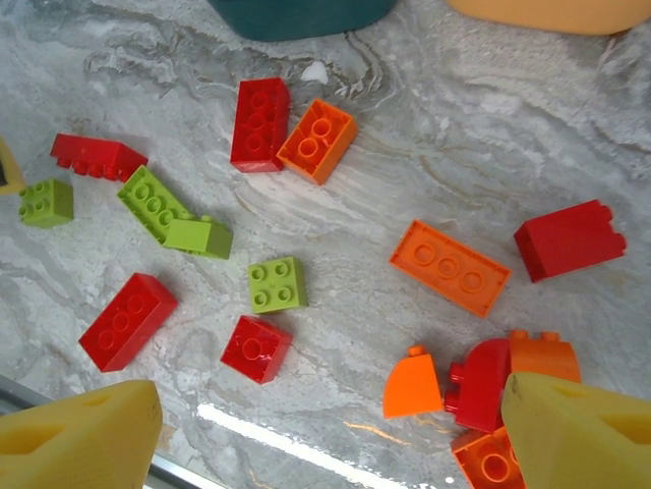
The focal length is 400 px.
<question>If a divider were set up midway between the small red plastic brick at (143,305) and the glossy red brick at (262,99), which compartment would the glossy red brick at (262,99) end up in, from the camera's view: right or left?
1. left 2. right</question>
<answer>2</answer>
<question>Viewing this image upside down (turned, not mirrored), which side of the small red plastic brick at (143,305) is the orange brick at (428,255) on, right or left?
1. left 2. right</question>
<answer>1</answer>
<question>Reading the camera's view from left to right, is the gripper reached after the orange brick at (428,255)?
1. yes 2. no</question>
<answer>2</answer>
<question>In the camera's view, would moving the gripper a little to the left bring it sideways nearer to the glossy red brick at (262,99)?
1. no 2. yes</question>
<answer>2</answer>
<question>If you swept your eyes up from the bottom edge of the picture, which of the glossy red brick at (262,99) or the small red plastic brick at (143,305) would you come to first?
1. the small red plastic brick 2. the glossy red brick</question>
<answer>1</answer>
